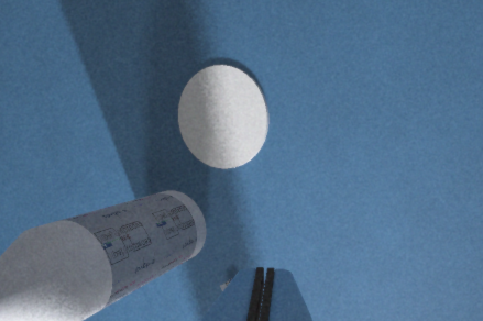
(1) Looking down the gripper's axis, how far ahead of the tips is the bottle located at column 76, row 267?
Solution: The bottle located at column 76, row 267 is 9.9 centimetres ahead.
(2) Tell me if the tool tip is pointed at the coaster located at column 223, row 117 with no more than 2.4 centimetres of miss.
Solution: no
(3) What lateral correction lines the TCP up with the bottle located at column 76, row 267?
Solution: Maybe 12.7 centimetres to the left.
